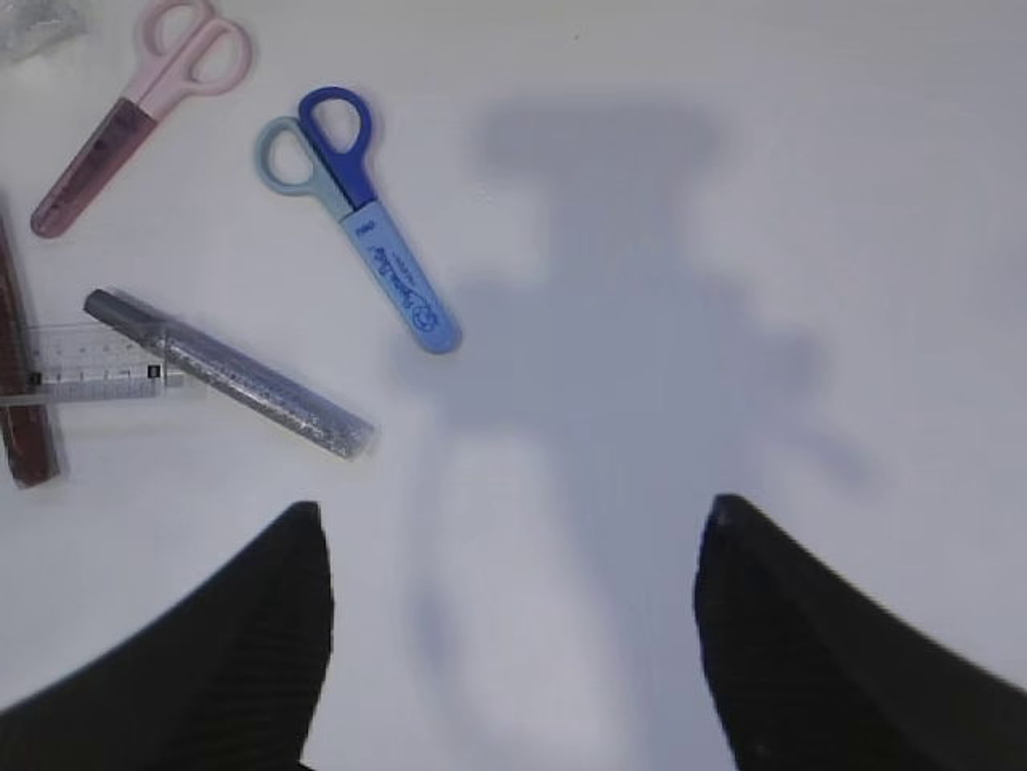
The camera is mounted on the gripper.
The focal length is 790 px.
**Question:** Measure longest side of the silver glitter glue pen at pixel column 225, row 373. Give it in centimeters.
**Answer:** Roughly 13.1 centimeters

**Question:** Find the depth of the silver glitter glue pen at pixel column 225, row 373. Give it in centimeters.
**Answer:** Roughly 31.6 centimeters

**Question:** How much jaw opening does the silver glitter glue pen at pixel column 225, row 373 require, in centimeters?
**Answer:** Roughly 1.8 centimeters

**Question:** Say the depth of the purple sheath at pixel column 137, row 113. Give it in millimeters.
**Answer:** Roughly 340 millimeters

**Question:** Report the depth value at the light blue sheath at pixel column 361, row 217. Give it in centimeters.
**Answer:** Roughly 32.2 centimeters

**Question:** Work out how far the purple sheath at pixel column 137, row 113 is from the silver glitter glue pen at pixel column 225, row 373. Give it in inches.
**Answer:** Roughly 4.8 inches

